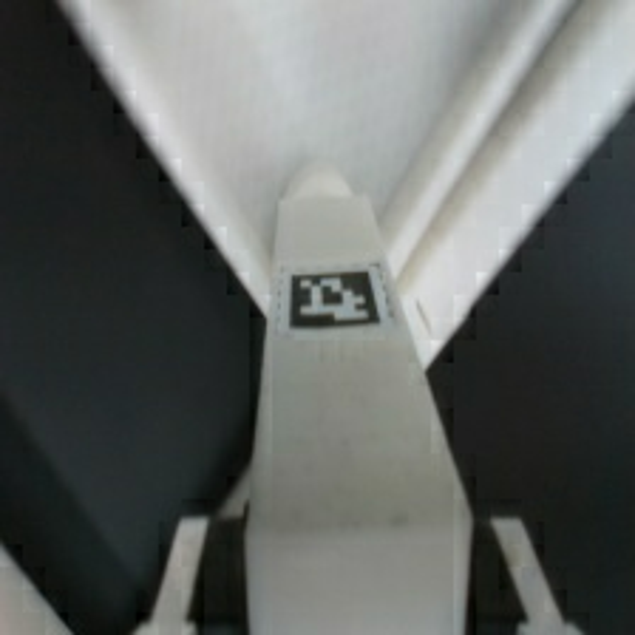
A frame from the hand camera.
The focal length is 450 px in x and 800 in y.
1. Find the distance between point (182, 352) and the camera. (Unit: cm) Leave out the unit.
20.5
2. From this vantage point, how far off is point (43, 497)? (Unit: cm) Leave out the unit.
21.2
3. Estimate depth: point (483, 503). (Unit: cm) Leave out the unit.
23.5
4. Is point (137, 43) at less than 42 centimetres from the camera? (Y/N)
Y
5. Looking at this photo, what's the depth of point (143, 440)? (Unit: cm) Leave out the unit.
21.1
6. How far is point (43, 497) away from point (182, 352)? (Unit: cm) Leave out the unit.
7.8
